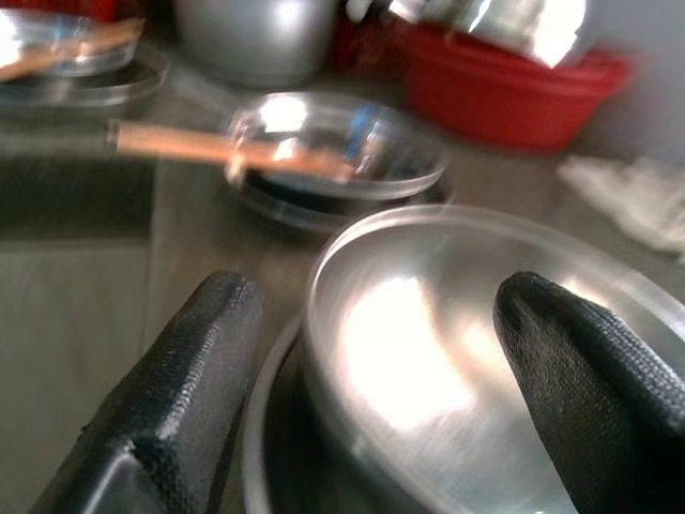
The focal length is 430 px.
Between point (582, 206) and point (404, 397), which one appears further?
point (582, 206)

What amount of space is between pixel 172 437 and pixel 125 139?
166 mm

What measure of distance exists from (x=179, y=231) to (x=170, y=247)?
0.69 inches

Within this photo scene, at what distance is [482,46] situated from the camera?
0.460m

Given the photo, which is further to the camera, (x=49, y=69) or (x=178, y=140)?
(x=49, y=69)

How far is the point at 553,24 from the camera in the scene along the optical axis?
0.459m

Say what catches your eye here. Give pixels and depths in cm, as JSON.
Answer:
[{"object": "bowl", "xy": [429, 353], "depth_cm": 20.2}]

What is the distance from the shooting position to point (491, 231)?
0.679ft

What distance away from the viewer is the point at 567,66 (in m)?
0.464

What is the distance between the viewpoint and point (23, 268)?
15.35 inches

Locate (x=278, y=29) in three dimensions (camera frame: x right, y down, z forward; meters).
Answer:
(-0.078, -0.258, 0.502)

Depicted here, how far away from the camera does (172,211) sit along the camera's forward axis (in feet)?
0.967

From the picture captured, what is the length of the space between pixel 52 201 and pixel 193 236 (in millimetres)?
169

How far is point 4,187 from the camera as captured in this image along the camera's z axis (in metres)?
0.338

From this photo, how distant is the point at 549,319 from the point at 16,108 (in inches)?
16.07

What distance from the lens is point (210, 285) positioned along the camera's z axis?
87 millimetres

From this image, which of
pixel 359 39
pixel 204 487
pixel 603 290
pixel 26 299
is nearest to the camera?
pixel 204 487

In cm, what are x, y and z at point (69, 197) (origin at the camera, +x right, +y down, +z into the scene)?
(-23.0, -4.5, 35.8)
